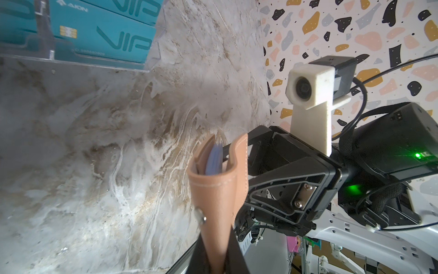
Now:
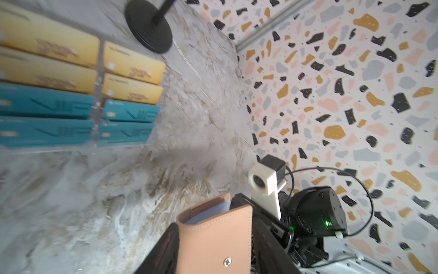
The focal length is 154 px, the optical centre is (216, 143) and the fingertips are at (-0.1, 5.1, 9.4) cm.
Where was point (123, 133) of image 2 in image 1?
[101, 36]
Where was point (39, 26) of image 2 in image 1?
out of view
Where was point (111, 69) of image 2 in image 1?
out of view
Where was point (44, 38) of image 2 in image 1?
out of view
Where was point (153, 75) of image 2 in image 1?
out of view
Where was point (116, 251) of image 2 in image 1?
[116, 219]
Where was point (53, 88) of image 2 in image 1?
out of view
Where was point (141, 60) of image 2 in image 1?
out of view
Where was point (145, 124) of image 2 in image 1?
[140, 25]
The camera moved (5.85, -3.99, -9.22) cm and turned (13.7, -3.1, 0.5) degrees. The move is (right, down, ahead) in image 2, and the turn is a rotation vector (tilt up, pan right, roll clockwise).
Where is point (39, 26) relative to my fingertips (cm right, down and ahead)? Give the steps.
Same point in image 1: out of view, so can't triangulate
Depth by eye ≈ 15.7 cm
Right of the camera ≈ -18.0 cm
Down from the camera ≈ -11.2 cm
From the fingertips = (right, down, depth) - fingertips = (-18.0, -11.2, 15.7) - (-0.1, 5.1, 9.4) = (-17.9, -16.3, 6.3) cm
Would the fingertips close on that exact spot? no
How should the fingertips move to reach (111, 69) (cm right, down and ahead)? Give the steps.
Same point in image 1: out of view, so can't triangulate
Depth by eye ≈ 21.3 cm
Right of the camera ≈ -14.5 cm
Down from the camera ≈ -9.7 cm
From the fingertips = (right, down, depth) - fingertips = (-14.5, -9.7, 21.3) - (-0.1, 5.1, 9.4) = (-14.4, -14.8, 11.9) cm
Would the fingertips close on that exact spot? no
